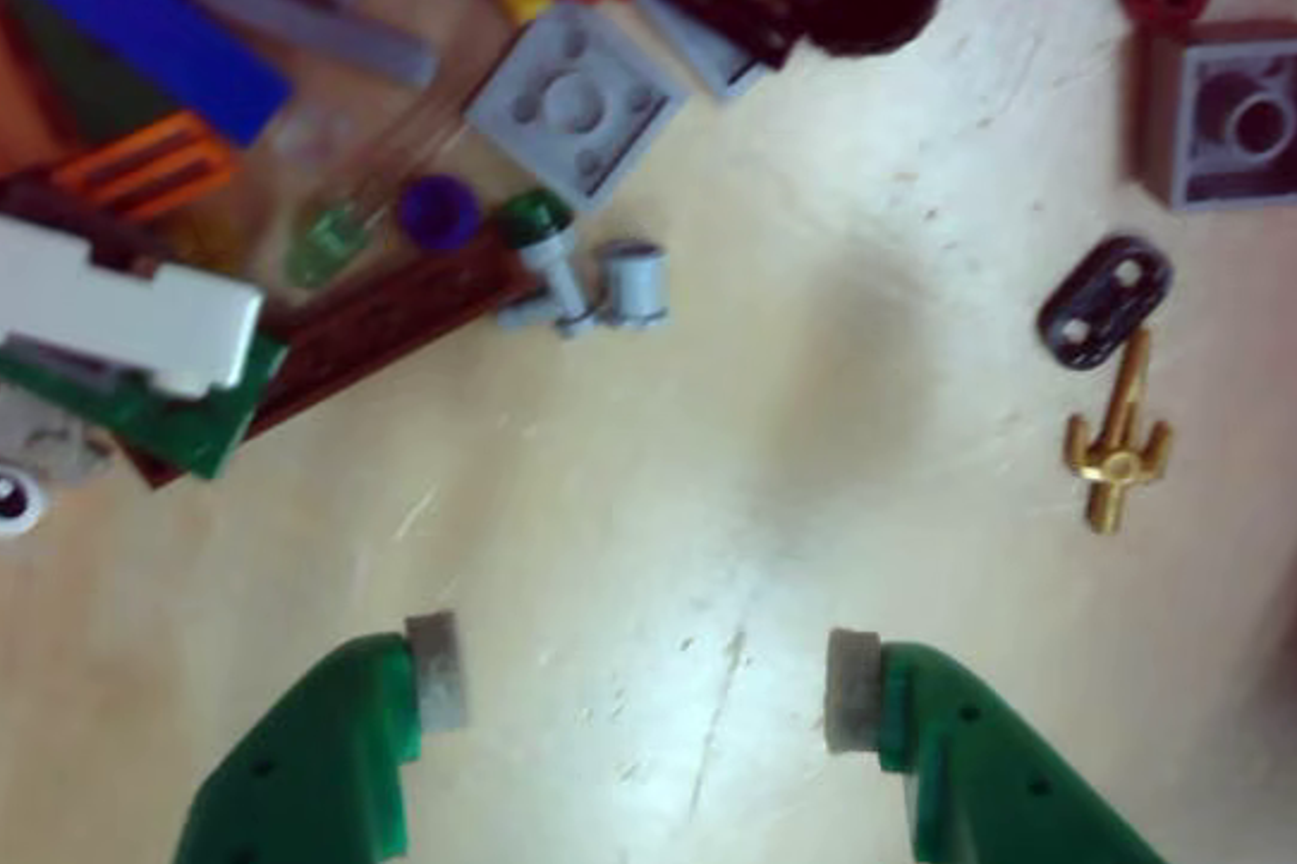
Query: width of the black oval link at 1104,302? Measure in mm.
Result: approx. 17 mm
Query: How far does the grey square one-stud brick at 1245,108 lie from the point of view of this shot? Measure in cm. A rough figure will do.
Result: approx. 14 cm
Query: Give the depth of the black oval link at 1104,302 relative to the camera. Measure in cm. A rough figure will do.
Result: approx. 15 cm
